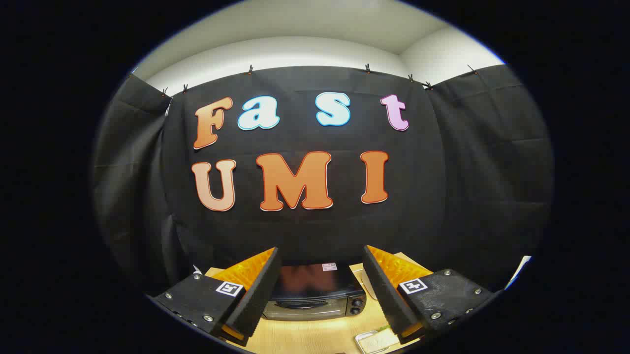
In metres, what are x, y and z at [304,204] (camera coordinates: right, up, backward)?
(-0.068, -0.113, -0.742)

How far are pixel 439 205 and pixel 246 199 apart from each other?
1152 mm

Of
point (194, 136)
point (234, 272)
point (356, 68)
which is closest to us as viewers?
point (234, 272)

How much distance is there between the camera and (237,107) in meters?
0.714

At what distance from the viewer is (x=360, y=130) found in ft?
2.587

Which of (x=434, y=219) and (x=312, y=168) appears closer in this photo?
(x=312, y=168)

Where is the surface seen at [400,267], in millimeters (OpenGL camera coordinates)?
(61, -72, -95)

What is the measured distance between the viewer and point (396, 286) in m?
0.070

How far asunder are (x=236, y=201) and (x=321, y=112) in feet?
2.202

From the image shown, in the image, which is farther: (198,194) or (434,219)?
(434,219)

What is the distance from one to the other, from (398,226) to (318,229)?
18.09 inches

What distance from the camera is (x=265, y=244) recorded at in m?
0.735

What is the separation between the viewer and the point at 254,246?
733 millimetres

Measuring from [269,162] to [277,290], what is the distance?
1.986 feet

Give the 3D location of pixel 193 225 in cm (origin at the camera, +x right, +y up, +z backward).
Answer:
(-75.5, -28.8, -71.3)

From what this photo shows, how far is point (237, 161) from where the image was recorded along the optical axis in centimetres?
71.3

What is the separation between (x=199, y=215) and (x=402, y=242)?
1193 mm

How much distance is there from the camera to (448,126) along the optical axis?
2.623 feet

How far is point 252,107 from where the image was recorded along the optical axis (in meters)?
0.727

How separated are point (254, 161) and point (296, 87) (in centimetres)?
53.4

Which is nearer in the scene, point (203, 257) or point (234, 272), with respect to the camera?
point (234, 272)

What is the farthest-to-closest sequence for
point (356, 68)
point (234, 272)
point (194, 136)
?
point (356, 68) > point (194, 136) > point (234, 272)

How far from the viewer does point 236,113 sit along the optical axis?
28.10 inches
